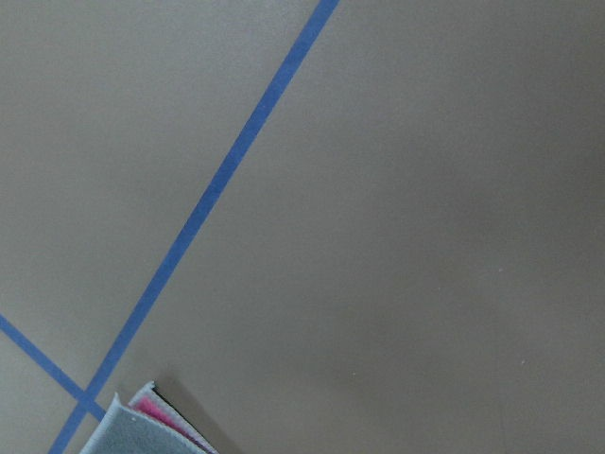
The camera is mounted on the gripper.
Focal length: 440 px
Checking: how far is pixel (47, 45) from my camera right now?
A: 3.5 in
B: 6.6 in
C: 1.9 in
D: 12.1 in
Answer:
D
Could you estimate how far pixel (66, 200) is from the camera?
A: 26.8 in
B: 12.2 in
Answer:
B
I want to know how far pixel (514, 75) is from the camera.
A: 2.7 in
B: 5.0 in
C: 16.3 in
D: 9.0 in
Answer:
D
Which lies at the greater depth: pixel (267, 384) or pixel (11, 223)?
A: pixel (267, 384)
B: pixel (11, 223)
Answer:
B
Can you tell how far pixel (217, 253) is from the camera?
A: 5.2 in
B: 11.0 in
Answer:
B
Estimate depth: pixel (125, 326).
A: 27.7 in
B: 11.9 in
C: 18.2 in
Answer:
B
